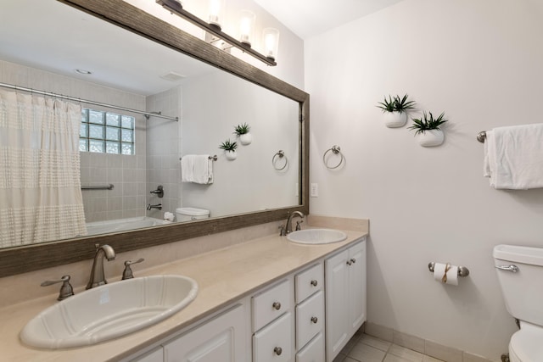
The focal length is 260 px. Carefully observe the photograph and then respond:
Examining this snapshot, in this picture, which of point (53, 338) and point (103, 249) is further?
point (103, 249)

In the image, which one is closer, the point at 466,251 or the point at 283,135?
the point at 466,251

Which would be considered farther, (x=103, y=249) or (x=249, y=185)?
(x=249, y=185)

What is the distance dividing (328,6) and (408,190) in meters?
1.46

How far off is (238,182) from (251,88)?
0.68 meters

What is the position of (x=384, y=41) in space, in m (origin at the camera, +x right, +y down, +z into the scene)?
(0.84, -1.04, 1.95)

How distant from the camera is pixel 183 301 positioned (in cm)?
86

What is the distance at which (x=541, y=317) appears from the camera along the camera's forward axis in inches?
50.3

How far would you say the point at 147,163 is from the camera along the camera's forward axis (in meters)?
1.30

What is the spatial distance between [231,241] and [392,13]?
198 cm

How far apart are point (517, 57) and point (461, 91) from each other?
30cm

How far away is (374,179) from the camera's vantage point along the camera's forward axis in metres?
1.99

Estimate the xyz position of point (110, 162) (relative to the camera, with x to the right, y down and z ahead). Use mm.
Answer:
(-721, -84, 1175)

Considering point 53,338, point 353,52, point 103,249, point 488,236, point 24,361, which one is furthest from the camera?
point 353,52

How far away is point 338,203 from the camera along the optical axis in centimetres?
218

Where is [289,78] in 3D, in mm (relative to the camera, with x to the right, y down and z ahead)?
(154, -865, 2207)

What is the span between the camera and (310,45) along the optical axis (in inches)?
91.7

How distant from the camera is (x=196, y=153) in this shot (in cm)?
150

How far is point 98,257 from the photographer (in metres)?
1.00

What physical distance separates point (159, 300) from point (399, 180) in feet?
5.51

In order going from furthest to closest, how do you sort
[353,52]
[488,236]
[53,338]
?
[353,52]
[488,236]
[53,338]

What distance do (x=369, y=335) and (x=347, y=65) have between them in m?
2.13

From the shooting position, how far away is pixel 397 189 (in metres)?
1.90
